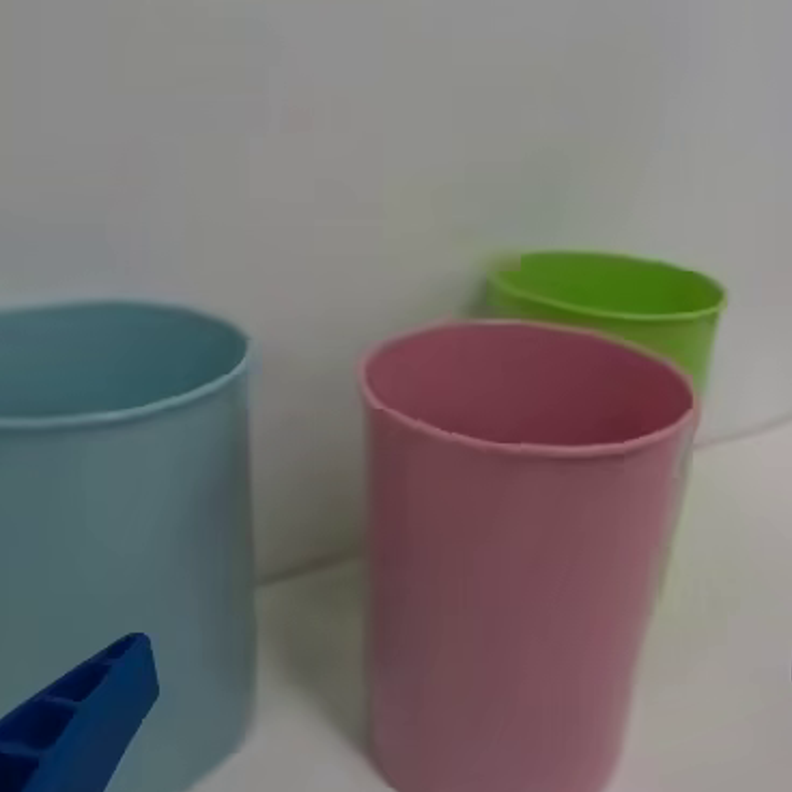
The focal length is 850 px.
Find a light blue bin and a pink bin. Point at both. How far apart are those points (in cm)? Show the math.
Light blue bin: at (106, 547), depth ≈ 36.8 cm
Pink bin: at (526, 571), depth ≈ 36.6 cm
Gap across the image ≈ 18.3 cm
Depth gap = 36.8 - 36.6 = 0.2 cm
Straight-line distance = sqrt(gap across the image^2 + depth gap^2) = sqrt(18.3^2 + 0.2^2) = 18.3 cm
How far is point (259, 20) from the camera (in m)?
0.472
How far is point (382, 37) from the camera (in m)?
0.513
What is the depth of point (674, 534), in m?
0.708
